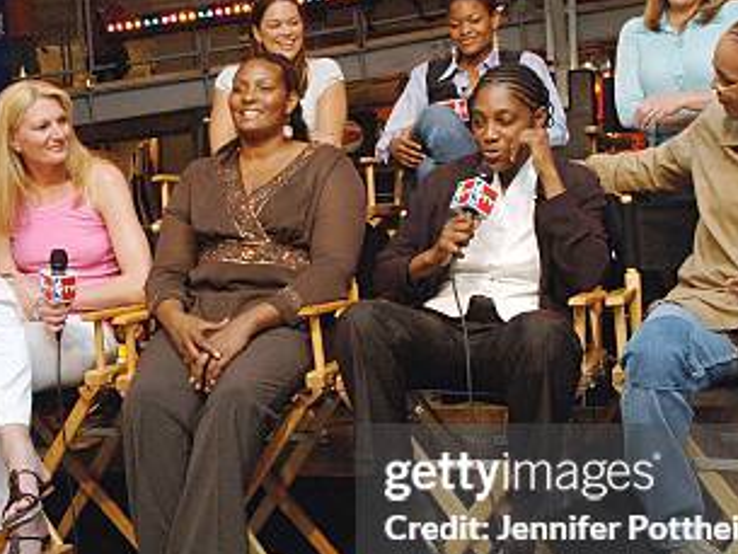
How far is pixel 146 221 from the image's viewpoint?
548 cm

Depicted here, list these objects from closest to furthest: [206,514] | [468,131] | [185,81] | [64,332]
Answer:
[206,514], [64,332], [468,131], [185,81]

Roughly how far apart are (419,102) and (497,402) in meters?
1.56

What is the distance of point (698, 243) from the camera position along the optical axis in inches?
127

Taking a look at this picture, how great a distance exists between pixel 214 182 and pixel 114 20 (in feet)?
22.0

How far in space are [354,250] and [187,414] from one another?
0.67 m

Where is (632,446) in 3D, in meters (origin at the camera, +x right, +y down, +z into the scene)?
(0.60, 0.39, 2.92)

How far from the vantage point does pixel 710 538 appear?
283 cm

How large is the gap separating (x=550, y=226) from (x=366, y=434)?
0.74 meters

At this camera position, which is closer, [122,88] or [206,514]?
[206,514]

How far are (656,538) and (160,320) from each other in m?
1.35

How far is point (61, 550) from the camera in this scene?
10.6 feet

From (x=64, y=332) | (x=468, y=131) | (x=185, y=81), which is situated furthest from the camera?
(x=185, y=81)

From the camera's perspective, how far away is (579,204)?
10.9 feet

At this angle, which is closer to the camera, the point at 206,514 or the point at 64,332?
the point at 206,514

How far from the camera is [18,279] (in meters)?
3.55

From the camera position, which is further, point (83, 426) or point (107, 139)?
point (107, 139)

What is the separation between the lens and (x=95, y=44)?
9.68 metres

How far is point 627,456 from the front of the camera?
116 inches

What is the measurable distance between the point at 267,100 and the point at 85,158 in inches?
26.8

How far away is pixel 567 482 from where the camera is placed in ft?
10.0

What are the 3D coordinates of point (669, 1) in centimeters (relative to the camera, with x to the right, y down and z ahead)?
(92, -85, 398)

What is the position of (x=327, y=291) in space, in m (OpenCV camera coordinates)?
(-0.11, 0.04, 3.22)
